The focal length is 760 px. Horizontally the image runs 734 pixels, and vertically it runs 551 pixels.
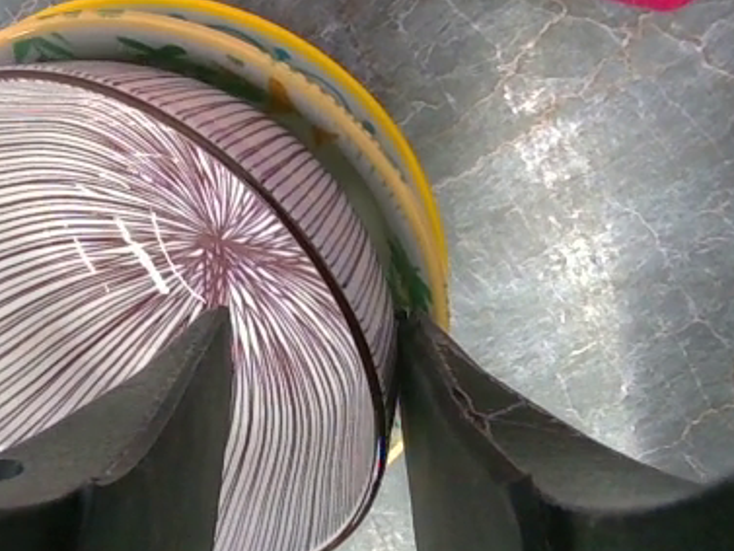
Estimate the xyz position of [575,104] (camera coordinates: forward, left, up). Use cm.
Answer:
(19.8, -5.3, 4.4)

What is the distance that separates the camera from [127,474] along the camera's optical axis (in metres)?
0.072

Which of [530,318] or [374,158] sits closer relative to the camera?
[374,158]

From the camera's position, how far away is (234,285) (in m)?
0.164

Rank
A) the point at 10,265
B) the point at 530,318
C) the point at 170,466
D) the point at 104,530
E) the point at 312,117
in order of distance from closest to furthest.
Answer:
the point at 104,530, the point at 170,466, the point at 312,117, the point at 10,265, the point at 530,318

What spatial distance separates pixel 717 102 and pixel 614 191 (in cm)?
3.3

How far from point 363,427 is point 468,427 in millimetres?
57

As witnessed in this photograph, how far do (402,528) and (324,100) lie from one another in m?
0.185

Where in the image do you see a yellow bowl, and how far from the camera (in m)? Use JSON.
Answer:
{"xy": [285, 36], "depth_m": 0.139}

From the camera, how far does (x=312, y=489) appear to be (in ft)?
0.510

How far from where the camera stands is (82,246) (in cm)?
16.3

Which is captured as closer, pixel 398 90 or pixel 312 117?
pixel 312 117

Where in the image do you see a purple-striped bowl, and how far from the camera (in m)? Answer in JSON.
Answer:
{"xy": [129, 308], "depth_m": 0.171}

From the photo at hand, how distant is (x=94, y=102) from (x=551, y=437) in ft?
0.324

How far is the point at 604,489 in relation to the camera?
0.069 metres

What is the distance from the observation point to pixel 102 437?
8.5 cm

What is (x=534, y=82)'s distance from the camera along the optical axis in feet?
0.642

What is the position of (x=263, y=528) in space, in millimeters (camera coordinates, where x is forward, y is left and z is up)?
(161, 22, -53)

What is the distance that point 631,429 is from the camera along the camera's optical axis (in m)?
0.243
